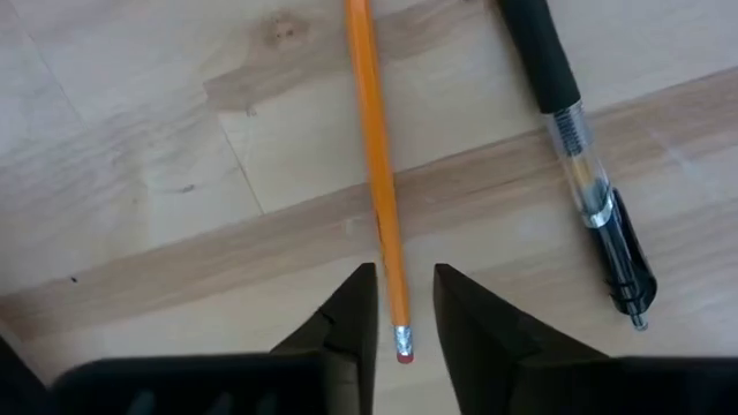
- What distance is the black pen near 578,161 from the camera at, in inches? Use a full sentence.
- The black pen near 578,161 lies at roughly 5 inches from the camera.
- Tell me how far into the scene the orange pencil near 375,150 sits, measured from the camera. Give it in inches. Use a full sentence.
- From where the picture was taken, the orange pencil near 375,150 is about 5 inches away.
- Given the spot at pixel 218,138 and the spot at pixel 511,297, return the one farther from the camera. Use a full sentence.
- Out of the spot at pixel 218,138 and the spot at pixel 511,297, the one further from the camera is the spot at pixel 511,297.
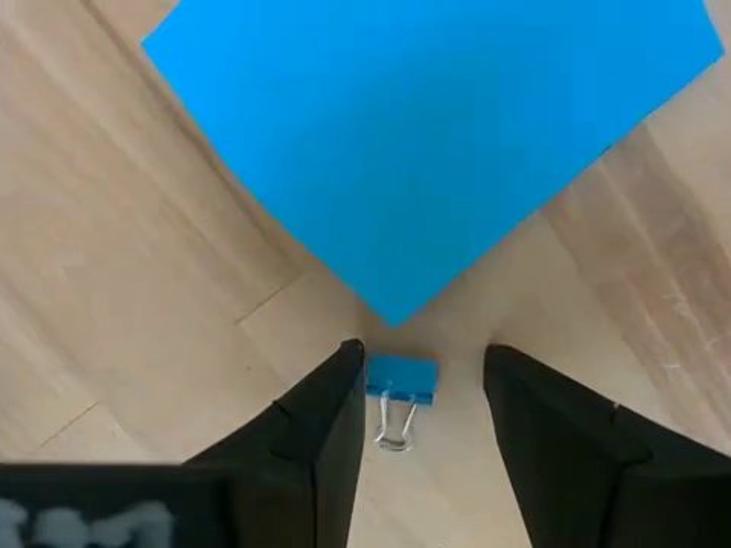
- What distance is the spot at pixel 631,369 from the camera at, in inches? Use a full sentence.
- The spot at pixel 631,369 lies at roughly 3 inches from the camera.
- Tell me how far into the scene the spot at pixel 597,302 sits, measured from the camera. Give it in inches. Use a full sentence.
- From where the picture was taken, the spot at pixel 597,302 is about 3 inches away.
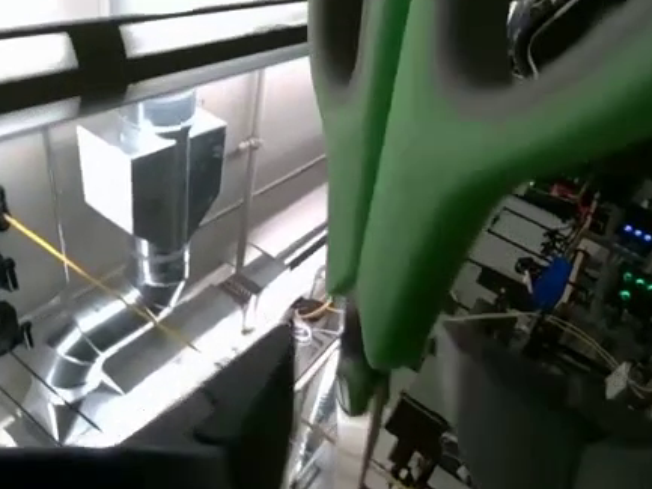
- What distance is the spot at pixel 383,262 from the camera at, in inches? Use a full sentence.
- The spot at pixel 383,262 lies at roughly 3 inches from the camera.
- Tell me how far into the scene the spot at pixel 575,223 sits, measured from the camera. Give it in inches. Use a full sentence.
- From where the picture was taken, the spot at pixel 575,223 is about 226 inches away.
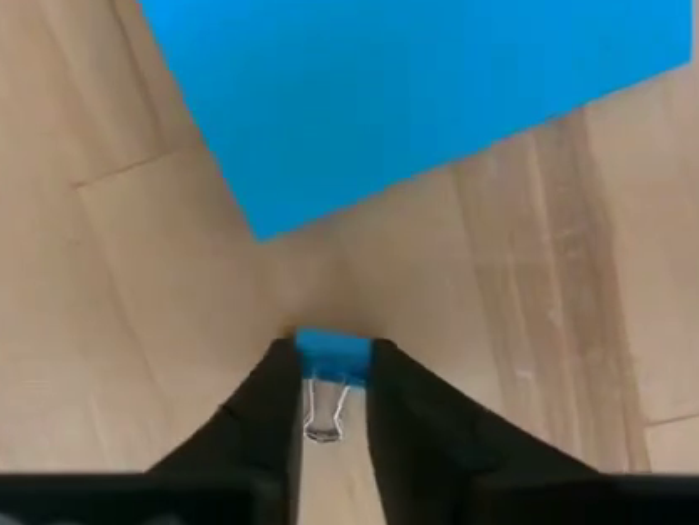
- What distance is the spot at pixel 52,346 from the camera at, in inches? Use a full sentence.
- The spot at pixel 52,346 lies at roughly 4 inches from the camera.
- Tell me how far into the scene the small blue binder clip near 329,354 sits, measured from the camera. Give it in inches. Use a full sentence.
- From where the picture was taken, the small blue binder clip near 329,354 is about 4 inches away.
